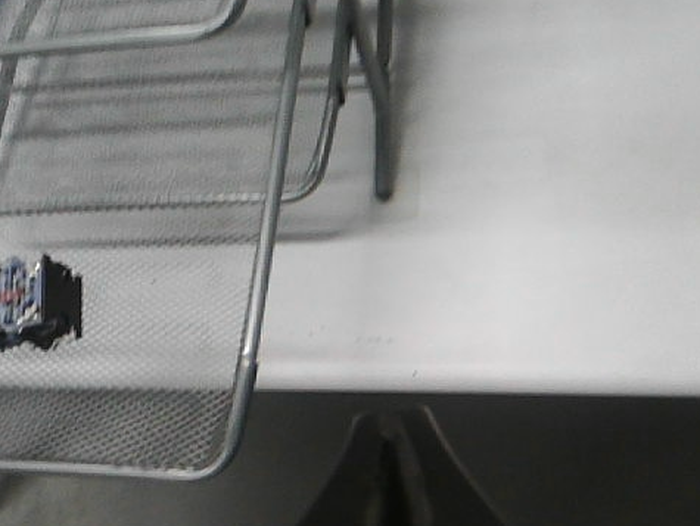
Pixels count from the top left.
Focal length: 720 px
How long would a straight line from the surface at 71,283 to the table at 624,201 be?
Approx. 28.2 cm.
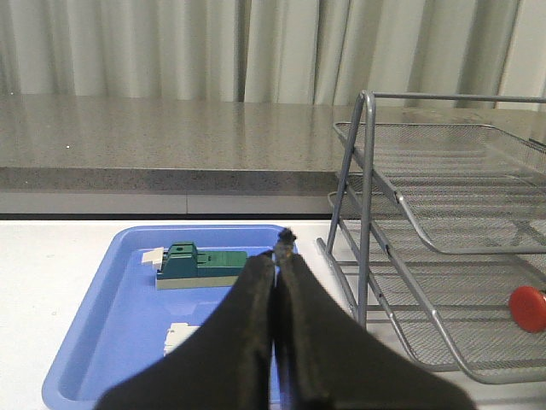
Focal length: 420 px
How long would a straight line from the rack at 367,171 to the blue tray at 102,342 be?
Approx. 33.6 cm.
